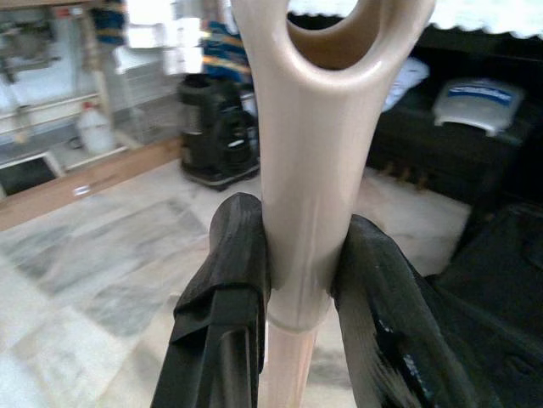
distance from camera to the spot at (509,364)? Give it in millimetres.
roughly 674 mm
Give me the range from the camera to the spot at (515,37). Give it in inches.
roughly 30.8 in
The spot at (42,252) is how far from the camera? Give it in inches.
roughly 46.1 in
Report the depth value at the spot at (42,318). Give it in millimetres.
roughly 964 mm
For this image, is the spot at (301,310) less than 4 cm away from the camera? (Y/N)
N
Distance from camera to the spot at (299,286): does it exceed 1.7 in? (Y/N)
Y
